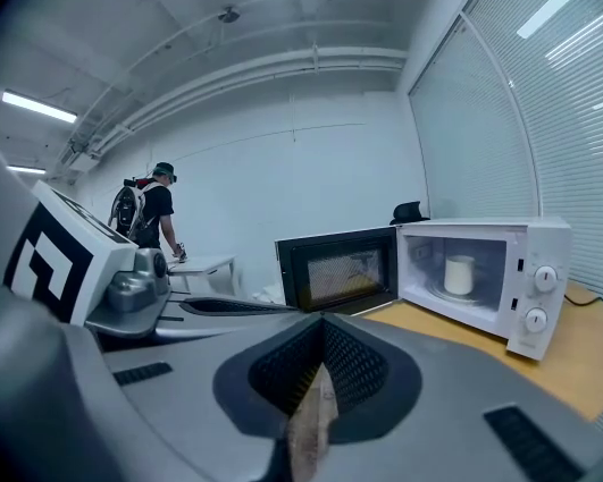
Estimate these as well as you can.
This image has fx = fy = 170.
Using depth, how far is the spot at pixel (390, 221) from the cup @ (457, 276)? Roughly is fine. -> 167 cm
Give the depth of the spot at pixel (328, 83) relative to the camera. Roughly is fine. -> 183 cm
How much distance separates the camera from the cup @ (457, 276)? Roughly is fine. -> 35 cm
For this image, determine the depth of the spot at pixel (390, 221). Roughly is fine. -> 187 cm
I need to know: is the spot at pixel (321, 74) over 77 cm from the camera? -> yes
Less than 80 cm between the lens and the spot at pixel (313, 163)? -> no
